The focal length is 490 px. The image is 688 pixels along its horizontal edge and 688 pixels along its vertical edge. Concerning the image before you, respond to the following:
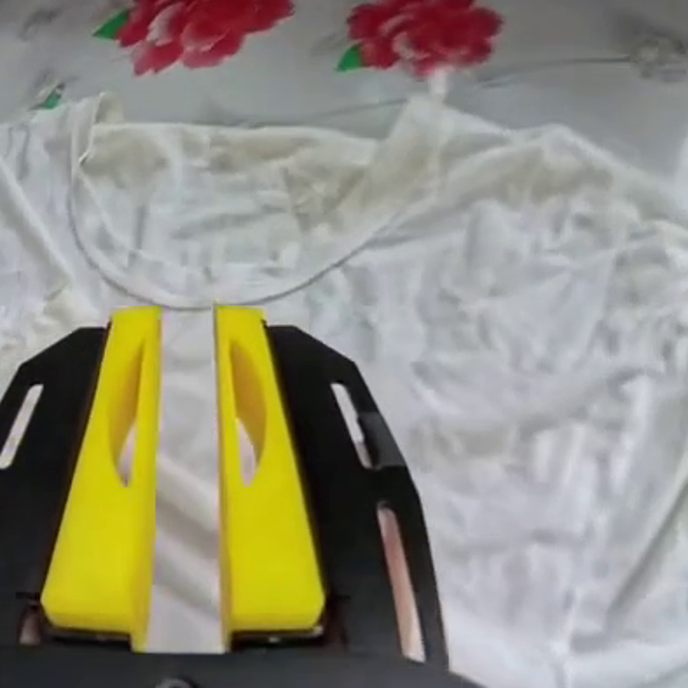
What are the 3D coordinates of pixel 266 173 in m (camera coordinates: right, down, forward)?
(-0.035, -0.084, 0.233)

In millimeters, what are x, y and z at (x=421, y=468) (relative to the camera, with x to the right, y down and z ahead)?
(31, 46, 189)

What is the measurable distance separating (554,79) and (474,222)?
0.090 m

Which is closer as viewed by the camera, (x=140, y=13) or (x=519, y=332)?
(x=519, y=332)

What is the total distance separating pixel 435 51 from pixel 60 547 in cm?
26.7

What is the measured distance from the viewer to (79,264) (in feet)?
0.785

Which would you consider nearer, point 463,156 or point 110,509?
point 110,509

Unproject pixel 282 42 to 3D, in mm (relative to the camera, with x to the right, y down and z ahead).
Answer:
(-25, -174, 256)

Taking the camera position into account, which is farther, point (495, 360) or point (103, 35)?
point (103, 35)

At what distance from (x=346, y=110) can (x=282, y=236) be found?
7.5 centimetres

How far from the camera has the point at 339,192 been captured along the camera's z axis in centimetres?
22.4

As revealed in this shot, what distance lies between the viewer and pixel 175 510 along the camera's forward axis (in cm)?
19.8

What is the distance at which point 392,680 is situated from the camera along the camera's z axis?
52 mm

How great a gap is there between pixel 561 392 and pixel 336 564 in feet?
0.478

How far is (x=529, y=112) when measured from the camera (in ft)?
0.711

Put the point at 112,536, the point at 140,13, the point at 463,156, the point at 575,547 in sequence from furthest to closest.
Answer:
the point at 140,13, the point at 463,156, the point at 575,547, the point at 112,536

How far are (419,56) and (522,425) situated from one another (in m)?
0.182

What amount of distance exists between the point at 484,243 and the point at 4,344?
0.842 ft

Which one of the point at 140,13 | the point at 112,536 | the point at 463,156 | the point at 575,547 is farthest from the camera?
the point at 140,13

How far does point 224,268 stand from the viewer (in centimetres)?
22.4

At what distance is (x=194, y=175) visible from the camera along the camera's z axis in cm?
24.2

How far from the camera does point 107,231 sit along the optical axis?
0.241m

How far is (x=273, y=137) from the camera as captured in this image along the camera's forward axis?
0.239 metres
